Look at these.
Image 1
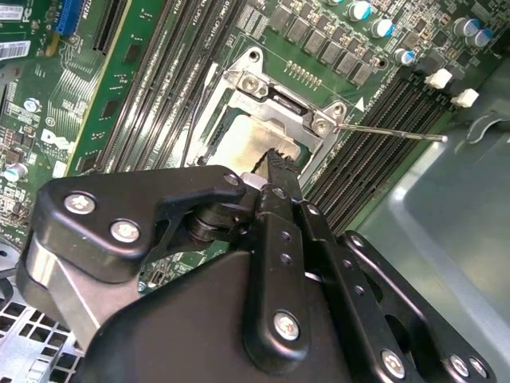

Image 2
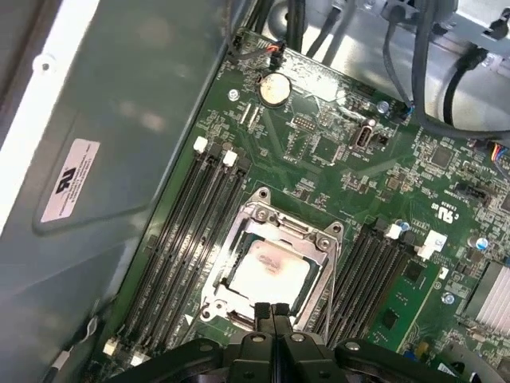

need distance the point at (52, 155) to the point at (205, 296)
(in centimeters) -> Best guess: 15.4 cm.
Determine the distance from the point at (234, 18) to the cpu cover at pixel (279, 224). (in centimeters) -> 13.6 cm
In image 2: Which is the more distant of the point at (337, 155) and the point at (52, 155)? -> I think the point at (337, 155).
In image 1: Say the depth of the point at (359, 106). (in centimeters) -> Approximately 18.0 cm.
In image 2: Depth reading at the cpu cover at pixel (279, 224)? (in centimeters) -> It's 21.3 cm away.
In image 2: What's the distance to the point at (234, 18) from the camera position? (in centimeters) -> Roughly 20.1 cm.
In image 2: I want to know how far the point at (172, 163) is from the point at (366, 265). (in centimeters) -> Around 14.9 cm.
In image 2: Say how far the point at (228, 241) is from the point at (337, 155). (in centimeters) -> Looks like 9.5 cm.
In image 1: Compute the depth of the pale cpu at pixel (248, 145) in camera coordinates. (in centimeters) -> The depth is 18.0 cm.
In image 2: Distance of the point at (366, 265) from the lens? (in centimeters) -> Maybe 21.6 cm.
